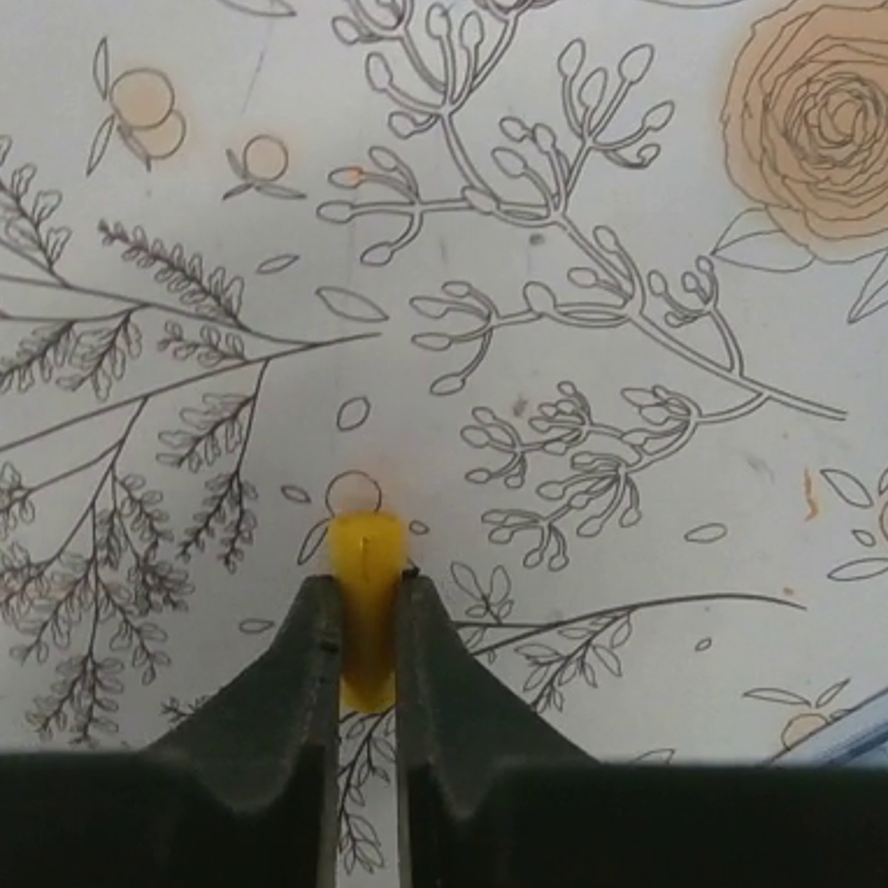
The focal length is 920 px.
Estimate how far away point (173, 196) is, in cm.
14.1
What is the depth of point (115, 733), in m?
0.158
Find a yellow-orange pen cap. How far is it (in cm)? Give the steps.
Pixel: (368, 542)
Opposite edges: (364, 515), (381, 709)
Size in pixels = √((381 - 364)² + (709 - 515)²) = 195 px
Real size ≈ 3.3 cm
Distance = focal length × real size / size in pixels = 920 × 3.3 / 195 = 15.6 cm
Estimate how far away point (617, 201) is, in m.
0.141
